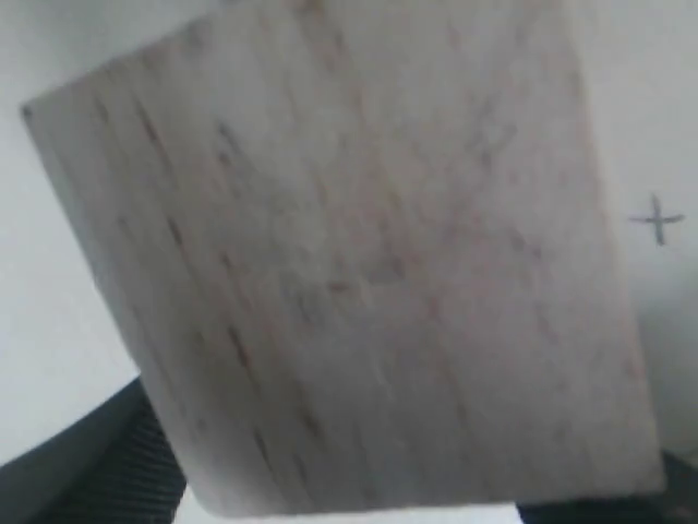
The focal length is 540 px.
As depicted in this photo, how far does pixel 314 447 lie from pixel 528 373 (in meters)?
0.03

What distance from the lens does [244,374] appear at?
7.0 centimetres

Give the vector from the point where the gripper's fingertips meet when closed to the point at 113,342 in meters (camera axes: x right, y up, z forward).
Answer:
(-0.067, 0.002, 0.037)

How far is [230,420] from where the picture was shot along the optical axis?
0.242 ft

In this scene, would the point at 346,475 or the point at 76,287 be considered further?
the point at 76,287

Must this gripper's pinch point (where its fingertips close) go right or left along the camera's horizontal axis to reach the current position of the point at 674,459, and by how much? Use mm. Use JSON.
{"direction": "right", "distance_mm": 48}

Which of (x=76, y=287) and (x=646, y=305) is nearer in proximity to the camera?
(x=646, y=305)

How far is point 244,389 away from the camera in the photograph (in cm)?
7.1

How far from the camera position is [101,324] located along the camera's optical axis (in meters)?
0.16

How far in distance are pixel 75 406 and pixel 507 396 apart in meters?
0.16

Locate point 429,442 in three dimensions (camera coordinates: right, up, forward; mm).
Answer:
(10, -25, 66)

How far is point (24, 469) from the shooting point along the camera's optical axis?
7.2 cm

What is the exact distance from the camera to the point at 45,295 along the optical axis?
0.521 ft

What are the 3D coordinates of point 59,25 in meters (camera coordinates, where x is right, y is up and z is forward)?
(-0.067, 0.050, 0.127)

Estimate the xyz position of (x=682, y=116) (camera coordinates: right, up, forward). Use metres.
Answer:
(0.059, 0.022, 0.095)

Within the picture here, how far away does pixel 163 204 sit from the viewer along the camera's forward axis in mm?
63

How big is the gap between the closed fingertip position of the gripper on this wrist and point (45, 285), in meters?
0.10

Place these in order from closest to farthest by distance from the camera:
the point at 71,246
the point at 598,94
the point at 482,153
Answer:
the point at 482,153 → the point at 598,94 → the point at 71,246

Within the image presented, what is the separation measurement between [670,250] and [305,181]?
8.0 centimetres

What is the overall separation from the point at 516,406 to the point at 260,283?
33 millimetres

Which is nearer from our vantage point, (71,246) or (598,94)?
(598,94)

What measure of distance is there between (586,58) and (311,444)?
3.15 inches

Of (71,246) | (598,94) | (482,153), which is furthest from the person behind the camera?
(71,246)

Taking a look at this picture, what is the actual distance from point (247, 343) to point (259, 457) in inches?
0.72

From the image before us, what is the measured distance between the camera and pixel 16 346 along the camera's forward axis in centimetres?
17.1

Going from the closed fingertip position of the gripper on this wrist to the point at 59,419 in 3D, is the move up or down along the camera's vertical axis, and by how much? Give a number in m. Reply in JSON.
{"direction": "down", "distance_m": 0.027}

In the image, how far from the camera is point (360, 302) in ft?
0.20
